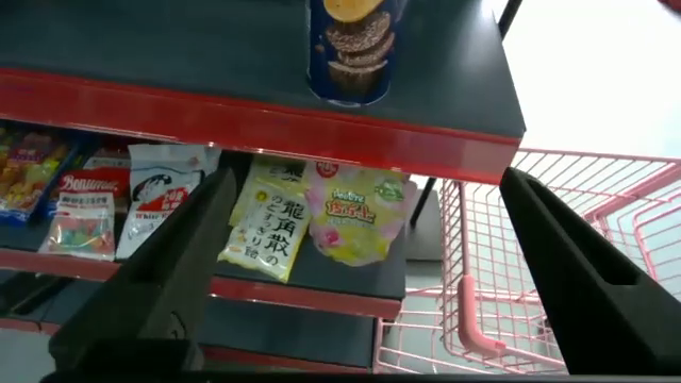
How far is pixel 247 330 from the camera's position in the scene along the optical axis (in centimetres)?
93.0

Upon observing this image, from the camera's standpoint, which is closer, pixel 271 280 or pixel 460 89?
pixel 460 89

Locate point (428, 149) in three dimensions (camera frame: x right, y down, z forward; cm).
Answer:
(6.9, -3.2, 26.2)

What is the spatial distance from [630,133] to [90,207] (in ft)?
7.475

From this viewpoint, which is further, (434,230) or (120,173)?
(434,230)

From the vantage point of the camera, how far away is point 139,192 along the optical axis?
0.631m

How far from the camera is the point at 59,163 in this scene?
674 mm

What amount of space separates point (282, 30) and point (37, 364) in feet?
3.958

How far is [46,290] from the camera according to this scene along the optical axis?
0.942m

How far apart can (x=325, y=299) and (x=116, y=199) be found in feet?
1.369

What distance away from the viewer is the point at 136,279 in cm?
7.7

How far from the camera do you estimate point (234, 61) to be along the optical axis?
274 mm

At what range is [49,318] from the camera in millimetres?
930

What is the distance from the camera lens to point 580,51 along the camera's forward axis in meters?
2.081

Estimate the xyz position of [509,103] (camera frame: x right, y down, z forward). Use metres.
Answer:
(0.134, -0.068, 0.270)

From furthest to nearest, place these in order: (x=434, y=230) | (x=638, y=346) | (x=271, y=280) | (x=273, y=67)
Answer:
(x=434, y=230) > (x=271, y=280) > (x=273, y=67) > (x=638, y=346)

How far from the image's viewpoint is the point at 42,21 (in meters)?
0.292

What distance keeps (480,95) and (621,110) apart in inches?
85.02

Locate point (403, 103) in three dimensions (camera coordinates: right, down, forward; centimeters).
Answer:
(4.9, -6.5, 25.6)

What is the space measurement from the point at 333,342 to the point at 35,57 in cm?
85.6

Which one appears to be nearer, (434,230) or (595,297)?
(595,297)

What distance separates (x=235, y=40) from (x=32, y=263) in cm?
62.0

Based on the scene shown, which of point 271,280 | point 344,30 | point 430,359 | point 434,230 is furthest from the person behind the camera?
point 434,230
